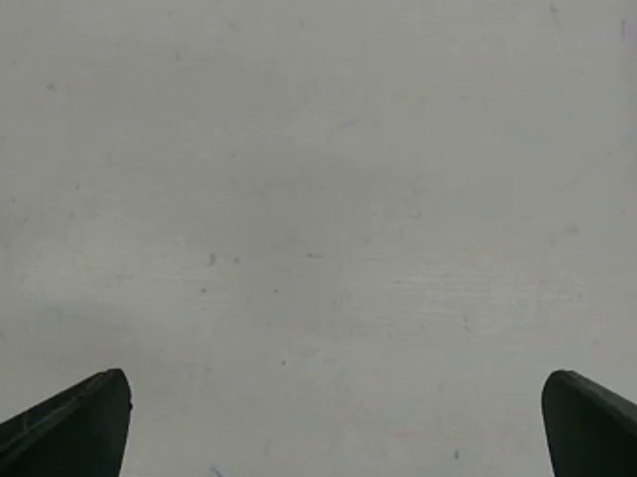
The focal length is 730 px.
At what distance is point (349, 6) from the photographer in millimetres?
462

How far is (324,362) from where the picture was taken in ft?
1.385

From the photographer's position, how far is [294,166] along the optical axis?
1.468 feet

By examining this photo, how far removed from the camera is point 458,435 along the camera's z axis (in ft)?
1.322

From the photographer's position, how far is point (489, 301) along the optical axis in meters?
0.415

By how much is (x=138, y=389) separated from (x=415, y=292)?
177 millimetres

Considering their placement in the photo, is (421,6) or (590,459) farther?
(421,6)

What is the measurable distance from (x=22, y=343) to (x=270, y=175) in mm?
187

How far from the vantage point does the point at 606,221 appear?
16.29 inches

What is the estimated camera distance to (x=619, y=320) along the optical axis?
1.319ft

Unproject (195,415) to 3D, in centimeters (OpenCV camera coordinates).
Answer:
(-7.4, 10.6, 42.7)

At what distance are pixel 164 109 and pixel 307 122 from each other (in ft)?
0.303

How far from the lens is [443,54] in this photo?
447 millimetres

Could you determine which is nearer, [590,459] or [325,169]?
[590,459]

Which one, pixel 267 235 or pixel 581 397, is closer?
pixel 581 397

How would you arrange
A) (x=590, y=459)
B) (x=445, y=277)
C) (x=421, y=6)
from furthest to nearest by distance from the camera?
(x=421, y=6) → (x=445, y=277) → (x=590, y=459)

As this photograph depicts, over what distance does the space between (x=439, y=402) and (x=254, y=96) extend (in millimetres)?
219

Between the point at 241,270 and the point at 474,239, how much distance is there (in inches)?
5.52

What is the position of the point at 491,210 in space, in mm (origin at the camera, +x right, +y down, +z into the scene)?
(101, -16, 425)

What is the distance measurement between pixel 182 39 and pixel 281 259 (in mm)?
158

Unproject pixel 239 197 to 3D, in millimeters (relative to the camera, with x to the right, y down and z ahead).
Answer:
(-48, -25, 449)

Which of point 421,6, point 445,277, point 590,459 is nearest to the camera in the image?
point 590,459

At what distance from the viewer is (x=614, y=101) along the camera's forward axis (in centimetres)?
42.6
